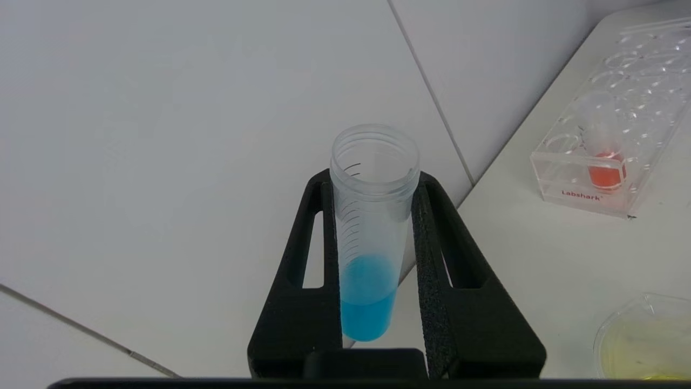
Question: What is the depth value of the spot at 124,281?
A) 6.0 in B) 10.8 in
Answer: B

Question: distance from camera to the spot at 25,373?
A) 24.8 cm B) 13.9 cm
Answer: A

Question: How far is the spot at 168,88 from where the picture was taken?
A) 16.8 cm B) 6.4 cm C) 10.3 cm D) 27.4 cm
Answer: D

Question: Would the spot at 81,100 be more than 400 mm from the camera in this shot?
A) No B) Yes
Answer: A

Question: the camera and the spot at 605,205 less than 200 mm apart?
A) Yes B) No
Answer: B

